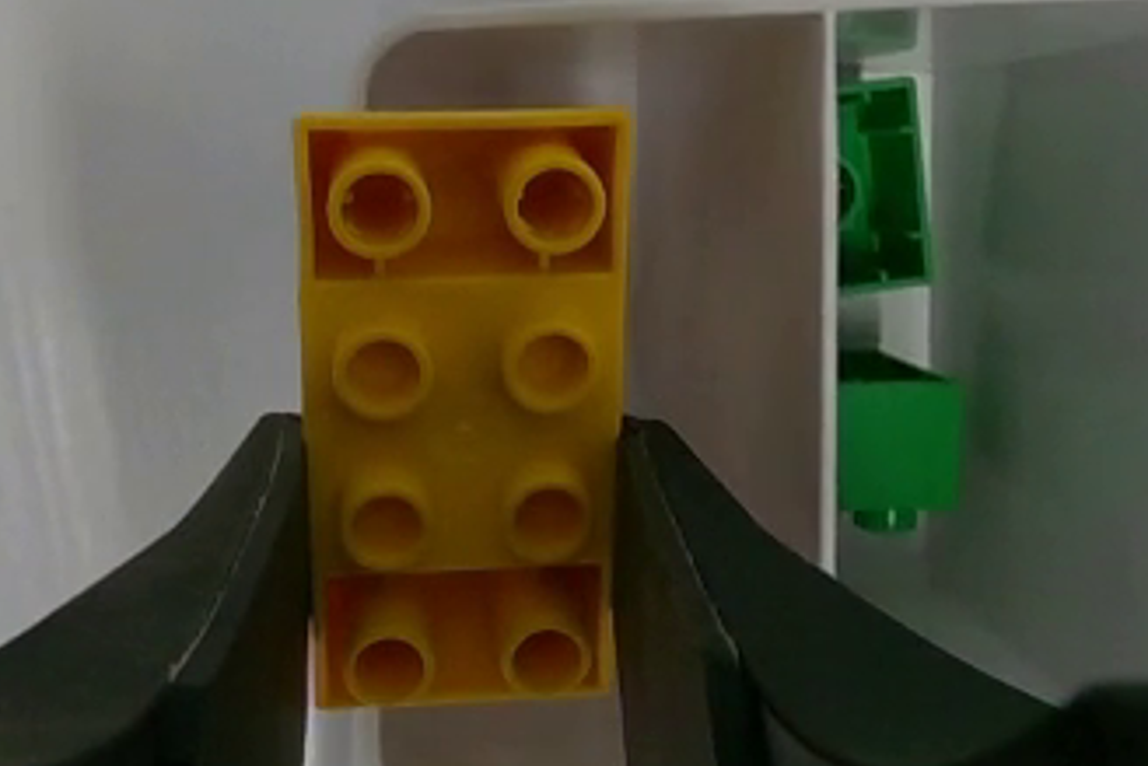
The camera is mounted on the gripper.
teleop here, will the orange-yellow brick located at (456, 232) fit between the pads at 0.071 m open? yes
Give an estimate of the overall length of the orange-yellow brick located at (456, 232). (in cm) 6 cm
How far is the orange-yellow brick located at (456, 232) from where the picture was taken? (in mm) 134 mm
